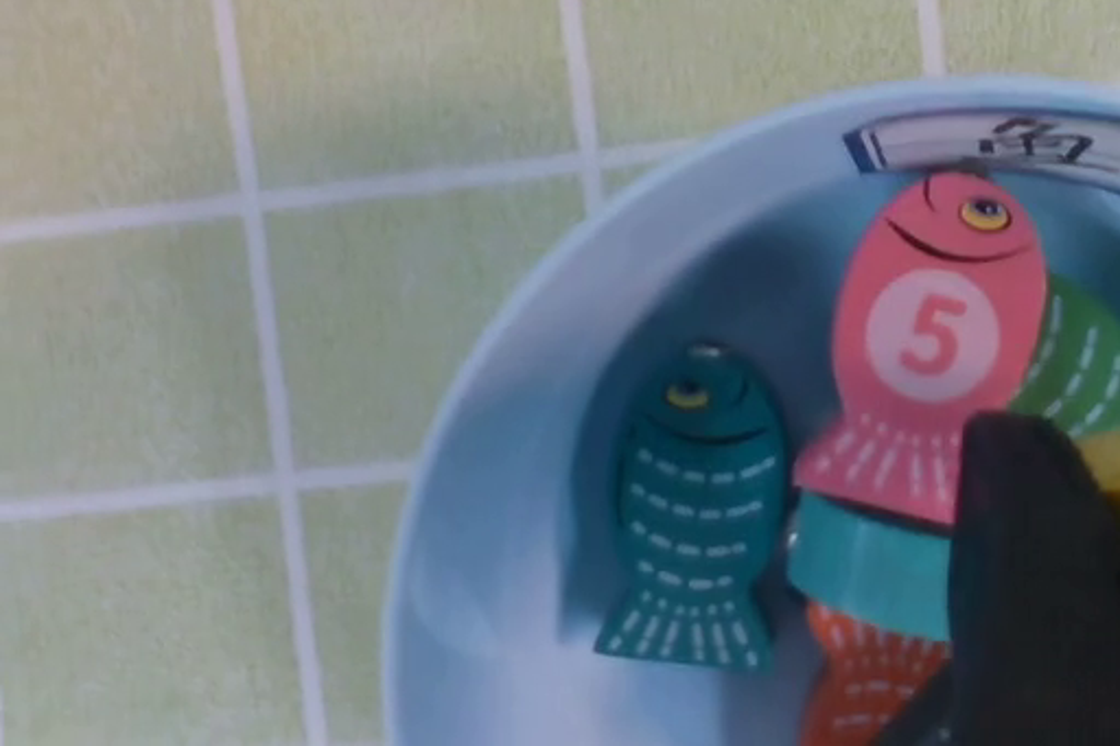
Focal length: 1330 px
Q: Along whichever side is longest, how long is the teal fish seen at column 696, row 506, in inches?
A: 1.6 inches
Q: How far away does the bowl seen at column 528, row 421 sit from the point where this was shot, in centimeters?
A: 15.5 centimeters
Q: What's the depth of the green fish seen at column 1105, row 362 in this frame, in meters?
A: 0.162 meters
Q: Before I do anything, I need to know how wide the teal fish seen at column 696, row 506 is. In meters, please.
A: 0.021 meters
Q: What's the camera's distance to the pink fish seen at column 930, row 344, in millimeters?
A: 152 millimeters
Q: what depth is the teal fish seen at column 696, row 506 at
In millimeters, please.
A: 165 millimeters
